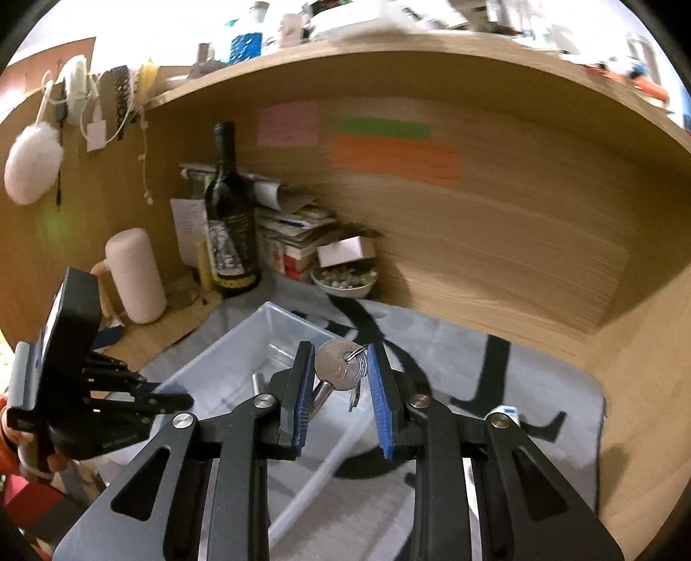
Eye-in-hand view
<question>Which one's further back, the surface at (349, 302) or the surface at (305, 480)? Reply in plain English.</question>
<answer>It's the surface at (349, 302).</answer>
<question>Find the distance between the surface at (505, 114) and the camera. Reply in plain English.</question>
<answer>251 millimeters.</answer>
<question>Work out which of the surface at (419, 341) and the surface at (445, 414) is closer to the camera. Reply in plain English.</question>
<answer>The surface at (445, 414).</answer>
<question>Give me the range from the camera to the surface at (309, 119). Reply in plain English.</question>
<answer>I'd estimate 400 millimeters.</answer>
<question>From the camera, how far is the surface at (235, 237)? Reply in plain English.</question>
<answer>It's 348 millimeters away.</answer>
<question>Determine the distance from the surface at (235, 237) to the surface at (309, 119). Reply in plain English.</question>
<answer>I'd say 249 millimeters.</answer>
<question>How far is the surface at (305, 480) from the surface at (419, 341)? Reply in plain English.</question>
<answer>Looks like 240 millimeters.</answer>
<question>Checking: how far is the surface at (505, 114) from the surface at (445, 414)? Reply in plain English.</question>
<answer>Estimated: 380 millimeters.</answer>
